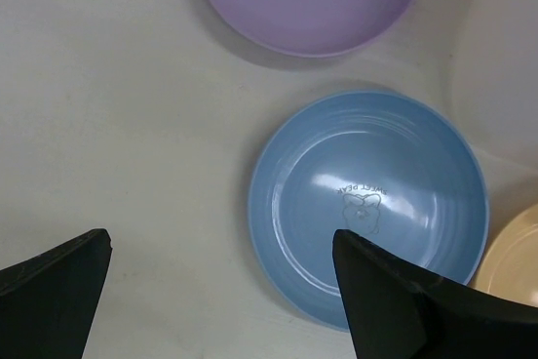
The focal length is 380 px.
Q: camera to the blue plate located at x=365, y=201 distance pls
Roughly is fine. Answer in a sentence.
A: It's 334 mm away.
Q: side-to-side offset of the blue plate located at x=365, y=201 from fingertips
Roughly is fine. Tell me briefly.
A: Just about 116 mm right.
